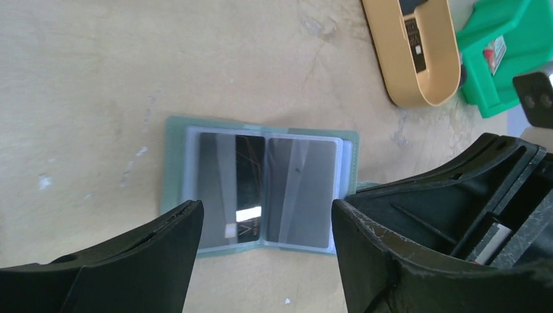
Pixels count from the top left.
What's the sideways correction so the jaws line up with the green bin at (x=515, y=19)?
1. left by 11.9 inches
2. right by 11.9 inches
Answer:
2.
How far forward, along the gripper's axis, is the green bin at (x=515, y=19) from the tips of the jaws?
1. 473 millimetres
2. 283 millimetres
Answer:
2.
